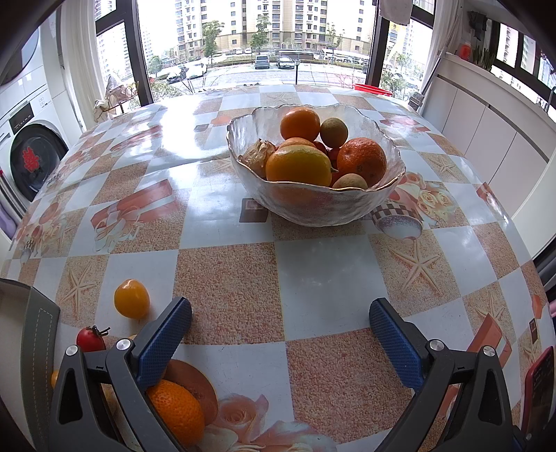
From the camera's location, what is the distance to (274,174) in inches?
4.44

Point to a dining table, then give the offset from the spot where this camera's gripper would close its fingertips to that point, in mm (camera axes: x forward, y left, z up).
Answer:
[312, 271], offset (-2, -20, 15)

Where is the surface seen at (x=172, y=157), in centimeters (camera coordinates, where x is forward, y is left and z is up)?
(20.5, 12.0, 9.0)

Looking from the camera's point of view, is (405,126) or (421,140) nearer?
(421,140)

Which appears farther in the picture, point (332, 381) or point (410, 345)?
point (332, 381)

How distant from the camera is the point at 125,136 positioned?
0.259m

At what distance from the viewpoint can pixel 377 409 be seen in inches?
3.06

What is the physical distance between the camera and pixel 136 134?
25.7 cm

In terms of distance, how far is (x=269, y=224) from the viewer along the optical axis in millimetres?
150

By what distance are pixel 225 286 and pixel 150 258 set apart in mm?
61

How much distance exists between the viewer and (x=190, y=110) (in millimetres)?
293

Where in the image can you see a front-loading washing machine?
(32, 156)

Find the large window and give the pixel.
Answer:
(257,38)

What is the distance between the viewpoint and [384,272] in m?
0.127

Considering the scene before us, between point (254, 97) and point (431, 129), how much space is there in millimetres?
322

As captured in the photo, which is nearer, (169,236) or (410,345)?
(410,345)

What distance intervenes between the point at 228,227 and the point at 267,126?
0.312ft

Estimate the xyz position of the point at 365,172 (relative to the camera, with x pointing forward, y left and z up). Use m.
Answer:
(0.136, -0.059, 0.046)

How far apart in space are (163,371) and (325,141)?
19.6cm

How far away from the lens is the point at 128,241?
0.456ft
